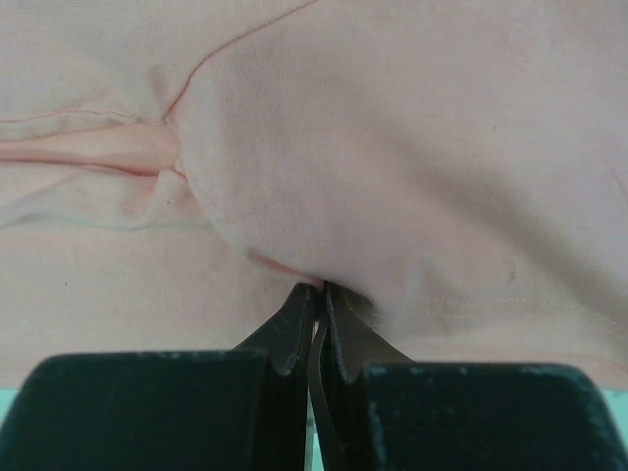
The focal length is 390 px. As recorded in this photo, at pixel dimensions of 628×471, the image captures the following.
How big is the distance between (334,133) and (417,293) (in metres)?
0.066

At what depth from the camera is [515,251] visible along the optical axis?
0.447 feet

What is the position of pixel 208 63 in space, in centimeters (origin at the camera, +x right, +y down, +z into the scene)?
(-3.3, -5.1, 11.0)

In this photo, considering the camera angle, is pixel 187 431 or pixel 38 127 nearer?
pixel 187 431

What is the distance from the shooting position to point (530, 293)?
145 mm

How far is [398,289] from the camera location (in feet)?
0.460

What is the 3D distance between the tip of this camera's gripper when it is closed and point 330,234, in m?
0.030

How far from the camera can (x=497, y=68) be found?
11.1cm

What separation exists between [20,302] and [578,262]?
8.83 inches

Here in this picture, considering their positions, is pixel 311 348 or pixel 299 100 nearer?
pixel 311 348

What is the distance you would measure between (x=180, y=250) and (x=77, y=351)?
7.5cm

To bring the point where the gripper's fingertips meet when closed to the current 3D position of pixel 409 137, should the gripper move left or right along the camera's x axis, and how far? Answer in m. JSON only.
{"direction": "right", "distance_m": 0.028}

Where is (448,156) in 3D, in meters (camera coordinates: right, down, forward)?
(0.039, -0.026, 0.120)

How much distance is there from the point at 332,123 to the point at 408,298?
70 millimetres

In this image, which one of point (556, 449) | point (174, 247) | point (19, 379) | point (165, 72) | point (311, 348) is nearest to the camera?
point (556, 449)

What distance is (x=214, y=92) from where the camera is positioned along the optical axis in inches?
4.40

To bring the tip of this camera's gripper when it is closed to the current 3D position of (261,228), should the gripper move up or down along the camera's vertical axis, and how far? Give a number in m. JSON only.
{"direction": "up", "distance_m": 0.022}

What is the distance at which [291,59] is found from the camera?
110mm

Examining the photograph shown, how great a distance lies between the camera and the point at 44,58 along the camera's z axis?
0.119 metres

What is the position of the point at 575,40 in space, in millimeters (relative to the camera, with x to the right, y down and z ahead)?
(71, -56, 107)

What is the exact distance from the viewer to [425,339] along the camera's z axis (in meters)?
0.157

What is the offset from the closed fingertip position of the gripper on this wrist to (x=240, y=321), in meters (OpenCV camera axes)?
(-0.033, 0.016, 0.015)

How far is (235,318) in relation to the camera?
16.4cm

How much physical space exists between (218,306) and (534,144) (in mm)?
131

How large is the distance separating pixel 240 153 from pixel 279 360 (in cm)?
6.8

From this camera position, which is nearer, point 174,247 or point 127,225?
point 127,225

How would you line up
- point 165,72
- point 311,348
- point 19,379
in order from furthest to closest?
point 19,379
point 165,72
point 311,348
